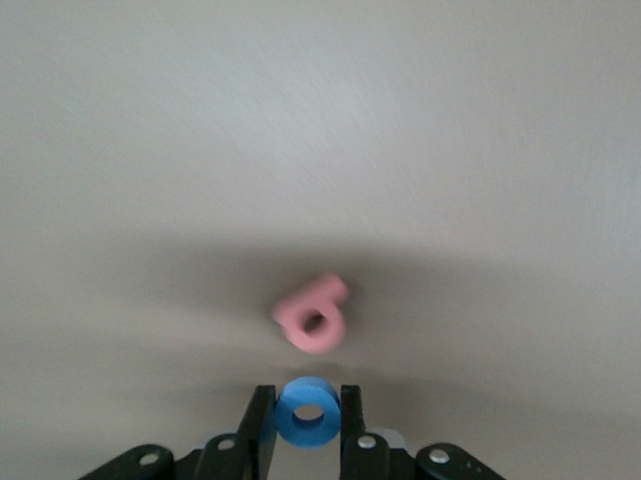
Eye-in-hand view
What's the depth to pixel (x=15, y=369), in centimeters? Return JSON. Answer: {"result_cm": 18.9}
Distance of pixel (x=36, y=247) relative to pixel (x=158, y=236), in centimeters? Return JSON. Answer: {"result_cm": 5.2}
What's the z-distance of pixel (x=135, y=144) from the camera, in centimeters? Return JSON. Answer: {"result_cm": 17.7}
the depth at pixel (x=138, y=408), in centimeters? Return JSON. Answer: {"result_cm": 19.2}
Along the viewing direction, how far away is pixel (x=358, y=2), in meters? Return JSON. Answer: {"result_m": 0.171}
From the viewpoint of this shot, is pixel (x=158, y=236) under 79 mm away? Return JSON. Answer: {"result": false}
